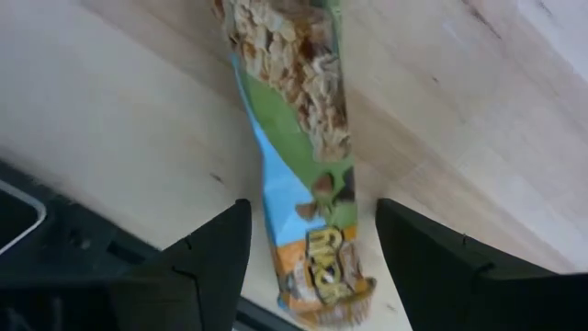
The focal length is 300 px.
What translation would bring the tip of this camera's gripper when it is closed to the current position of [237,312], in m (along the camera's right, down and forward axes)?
(-0.034, 0.046, 0.021)

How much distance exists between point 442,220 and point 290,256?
0.060 metres

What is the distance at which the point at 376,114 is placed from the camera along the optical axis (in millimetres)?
97

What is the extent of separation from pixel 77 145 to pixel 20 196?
0.080 ft

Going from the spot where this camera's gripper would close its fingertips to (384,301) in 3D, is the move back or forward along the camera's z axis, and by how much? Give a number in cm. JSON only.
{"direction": "forward", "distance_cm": 2.1}

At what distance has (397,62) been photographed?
90 mm

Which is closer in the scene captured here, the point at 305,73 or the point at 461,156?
the point at 305,73

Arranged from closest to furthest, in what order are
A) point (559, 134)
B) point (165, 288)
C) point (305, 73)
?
point (165, 288) → point (305, 73) → point (559, 134)

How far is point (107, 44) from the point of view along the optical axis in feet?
0.295

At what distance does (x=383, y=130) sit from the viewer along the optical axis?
99 millimetres

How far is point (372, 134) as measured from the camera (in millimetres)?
100

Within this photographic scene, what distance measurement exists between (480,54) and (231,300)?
101 mm

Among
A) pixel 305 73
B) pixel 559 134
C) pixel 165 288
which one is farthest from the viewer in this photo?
pixel 559 134

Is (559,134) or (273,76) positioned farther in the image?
(559,134)

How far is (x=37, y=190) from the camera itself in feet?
0.351

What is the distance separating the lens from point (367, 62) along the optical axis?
0.090 metres

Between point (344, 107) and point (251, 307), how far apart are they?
98 mm

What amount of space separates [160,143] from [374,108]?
0.073m

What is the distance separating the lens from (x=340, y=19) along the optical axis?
0.281ft

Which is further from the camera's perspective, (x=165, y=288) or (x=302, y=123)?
(x=302, y=123)

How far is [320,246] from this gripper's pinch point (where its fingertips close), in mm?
17

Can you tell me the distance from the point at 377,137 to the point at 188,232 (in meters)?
0.079

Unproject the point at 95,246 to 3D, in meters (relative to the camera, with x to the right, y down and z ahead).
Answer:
(-0.075, 0.031, 0.113)

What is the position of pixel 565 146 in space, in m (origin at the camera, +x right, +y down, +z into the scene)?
(0.092, -0.006, 0.100)

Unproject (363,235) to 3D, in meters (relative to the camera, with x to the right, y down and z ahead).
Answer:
(0.028, 0.028, 0.116)

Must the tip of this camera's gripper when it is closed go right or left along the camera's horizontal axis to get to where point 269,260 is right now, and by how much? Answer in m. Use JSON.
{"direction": "left", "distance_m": 0.020}

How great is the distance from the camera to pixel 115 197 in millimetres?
112
